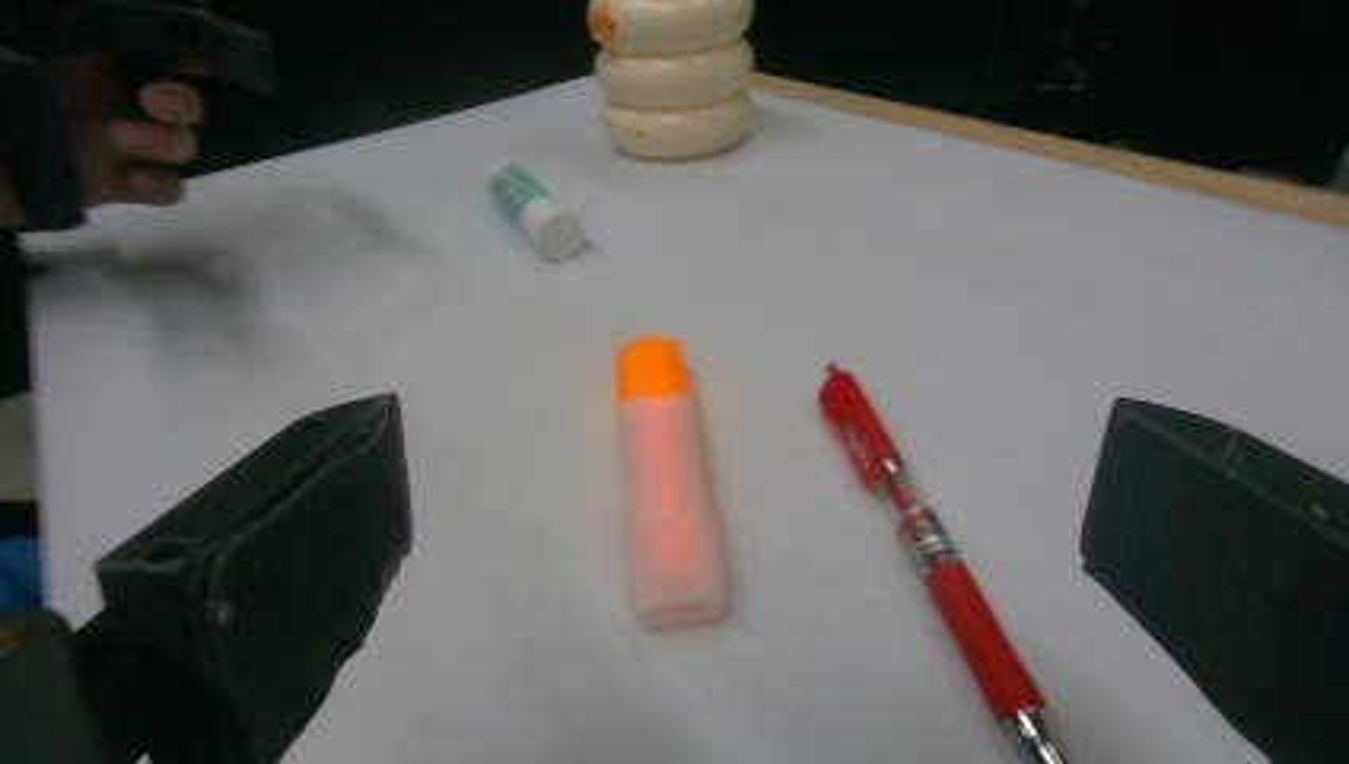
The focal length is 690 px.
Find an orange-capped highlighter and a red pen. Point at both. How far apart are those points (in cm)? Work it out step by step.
Orange-capped highlighter: at (669, 479), depth ≈ 20.3 cm
Red pen: at (924, 552), depth ≈ 18.5 cm
Gap across the image ≈ 7.0 cm
Depth gap = 20.3 − 18.5 = 1.8 cm
Straight-line distance = √(gap across the image² + depth gap²) = √(7.0² + 1.8²) = 7.2 cm
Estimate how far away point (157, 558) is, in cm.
5.8
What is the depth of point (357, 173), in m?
0.478
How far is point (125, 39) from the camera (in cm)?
29.4
